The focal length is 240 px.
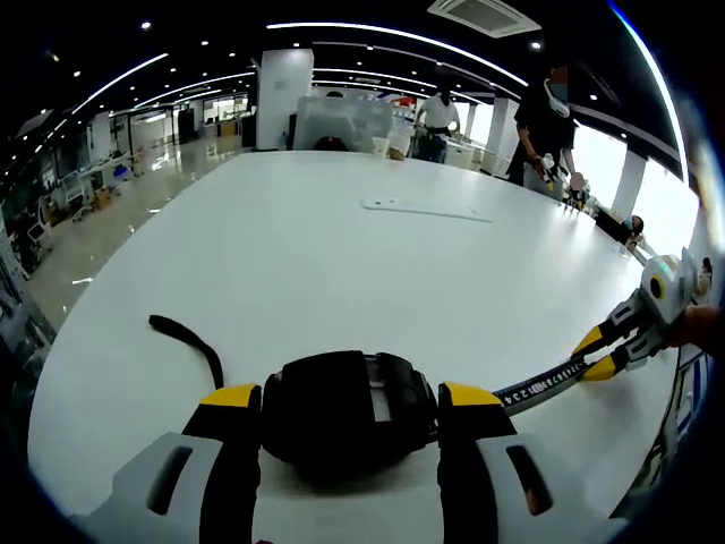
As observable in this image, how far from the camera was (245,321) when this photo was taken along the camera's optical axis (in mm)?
212

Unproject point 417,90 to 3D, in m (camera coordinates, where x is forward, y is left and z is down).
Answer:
(4.827, -1.595, -4.962)

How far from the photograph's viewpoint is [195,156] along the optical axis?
11.871 ft

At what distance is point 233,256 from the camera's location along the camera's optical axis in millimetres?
286

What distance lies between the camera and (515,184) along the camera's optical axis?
1.198m

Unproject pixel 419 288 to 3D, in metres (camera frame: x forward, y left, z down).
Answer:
(0.279, -0.074, 0.015)

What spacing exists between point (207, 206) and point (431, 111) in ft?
9.402

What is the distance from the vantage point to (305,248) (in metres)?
0.318

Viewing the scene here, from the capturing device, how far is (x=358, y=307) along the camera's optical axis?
0.246 meters

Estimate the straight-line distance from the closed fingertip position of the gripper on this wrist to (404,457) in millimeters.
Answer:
74

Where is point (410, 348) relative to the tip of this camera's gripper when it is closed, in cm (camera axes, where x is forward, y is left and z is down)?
(9.7, -4.6, 0.9)

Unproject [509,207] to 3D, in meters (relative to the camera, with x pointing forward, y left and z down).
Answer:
(0.632, -0.484, -0.217)

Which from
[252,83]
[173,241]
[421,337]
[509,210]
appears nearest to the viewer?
[421,337]

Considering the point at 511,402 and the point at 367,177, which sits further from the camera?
the point at 367,177

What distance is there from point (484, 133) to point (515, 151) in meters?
4.911

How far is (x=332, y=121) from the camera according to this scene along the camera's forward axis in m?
0.923

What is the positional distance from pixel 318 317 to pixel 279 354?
0.182ft

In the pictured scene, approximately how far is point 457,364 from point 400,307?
8.6cm

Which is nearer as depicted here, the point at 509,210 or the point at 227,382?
the point at 227,382

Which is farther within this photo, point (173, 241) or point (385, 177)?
point (385, 177)

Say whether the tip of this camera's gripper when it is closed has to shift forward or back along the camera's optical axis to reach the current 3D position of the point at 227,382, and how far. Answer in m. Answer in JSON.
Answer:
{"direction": "forward", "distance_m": 0.040}

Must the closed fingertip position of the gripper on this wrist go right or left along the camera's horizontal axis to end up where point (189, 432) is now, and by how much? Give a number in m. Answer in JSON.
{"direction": "left", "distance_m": 0.064}

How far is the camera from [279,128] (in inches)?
146.81

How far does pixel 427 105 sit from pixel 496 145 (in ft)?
11.088

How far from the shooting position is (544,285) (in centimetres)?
31.5

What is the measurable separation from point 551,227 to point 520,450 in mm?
829

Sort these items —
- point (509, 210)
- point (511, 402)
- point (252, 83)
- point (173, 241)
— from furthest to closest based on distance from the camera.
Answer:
1. point (252, 83)
2. point (509, 210)
3. point (173, 241)
4. point (511, 402)
